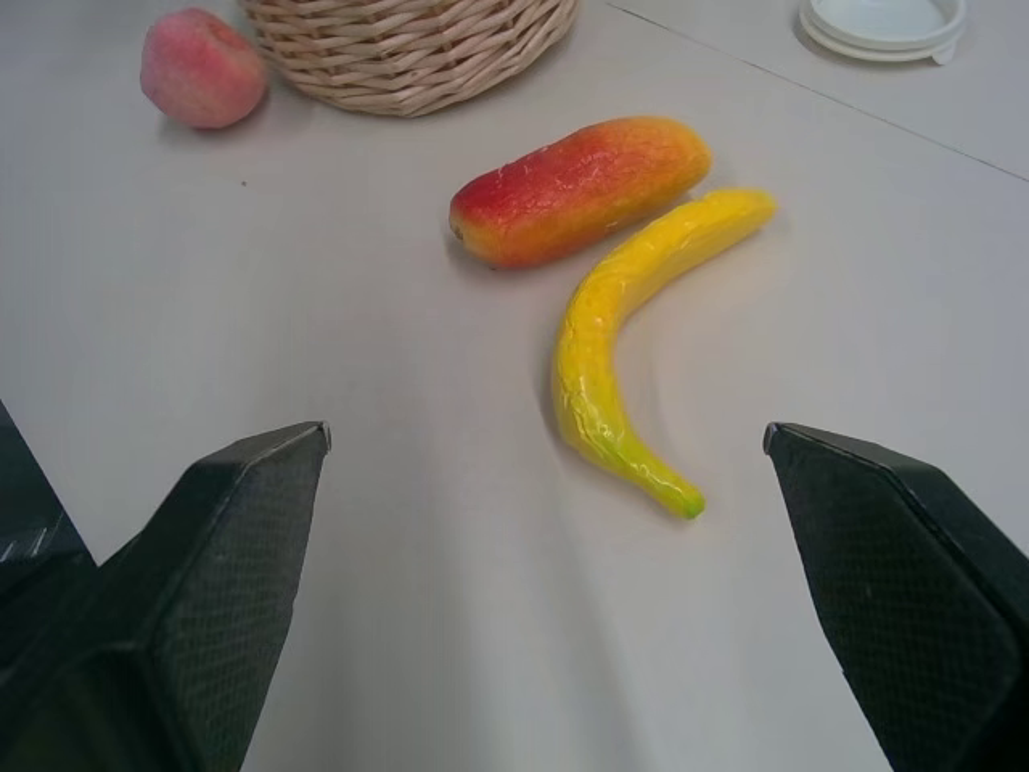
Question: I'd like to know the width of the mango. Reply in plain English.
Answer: The estimated width of the mango is 4.5 cm.

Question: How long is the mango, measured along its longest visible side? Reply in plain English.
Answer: From one end to the other, the mango is roughly 10.9 cm.

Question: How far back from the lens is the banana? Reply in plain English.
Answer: From where the picture was taken, the banana is about 22.2 cm away.

